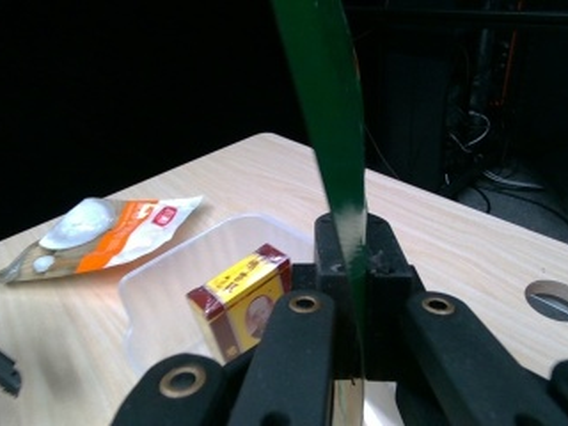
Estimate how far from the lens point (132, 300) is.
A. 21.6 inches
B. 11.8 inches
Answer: B
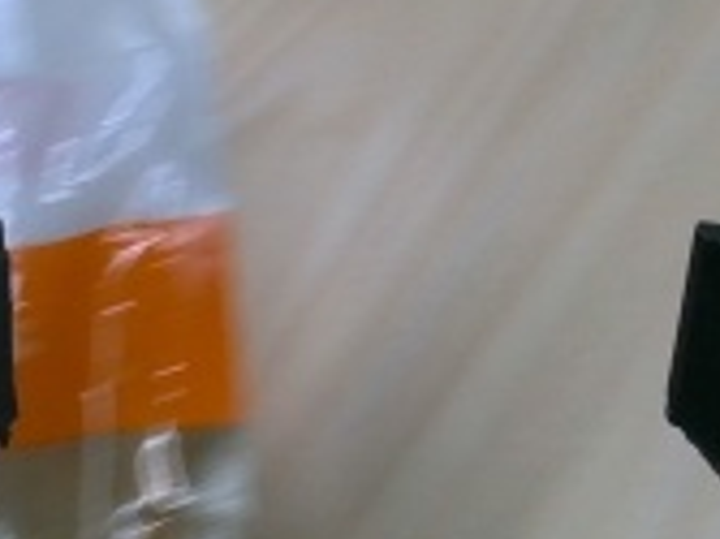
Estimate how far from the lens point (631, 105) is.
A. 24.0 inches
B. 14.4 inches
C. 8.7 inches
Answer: C
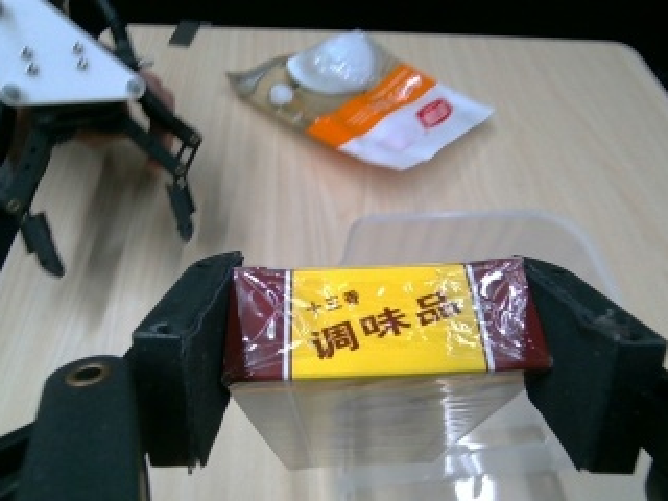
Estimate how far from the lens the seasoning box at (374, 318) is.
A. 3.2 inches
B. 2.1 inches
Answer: A
